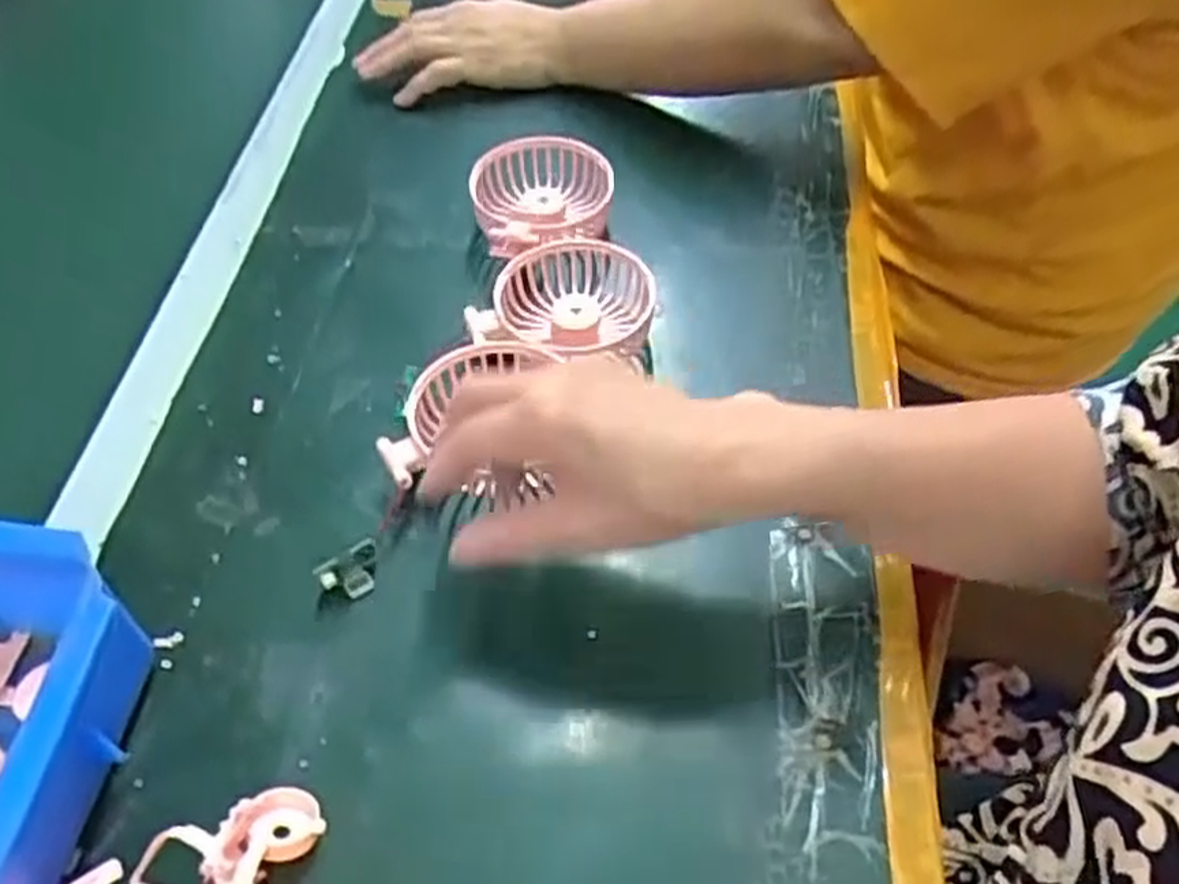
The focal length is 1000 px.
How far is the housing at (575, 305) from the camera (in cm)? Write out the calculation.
Edges: (492, 298), (657, 298)
Actual size ≈ 9.5 cm
Size in pixels = 657 - 492 = 165 px
Distance from the camera = focal length × actual size / size in pixels = 1000 × 9.5 / 165 = 57.6 cm
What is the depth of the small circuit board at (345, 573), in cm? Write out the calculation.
Edges: (358, 542), (358, 599)
Actual size ≈ 2.8 cm
Size in pixels = 599 - 542 = 57 px
Distance from the camera = focal length × actual size / size in pixels = 1000 × 2.8 / 57 = 49.1 cm
